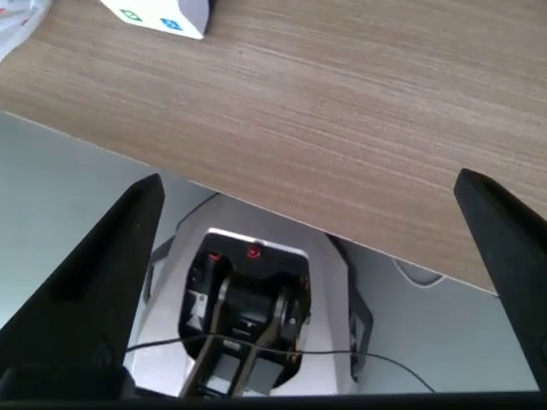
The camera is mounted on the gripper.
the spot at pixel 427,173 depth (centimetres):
30.5
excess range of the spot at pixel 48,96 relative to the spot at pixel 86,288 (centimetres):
33.4
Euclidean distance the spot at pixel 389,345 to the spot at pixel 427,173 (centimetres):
88.0
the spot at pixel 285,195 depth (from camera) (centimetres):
33.6
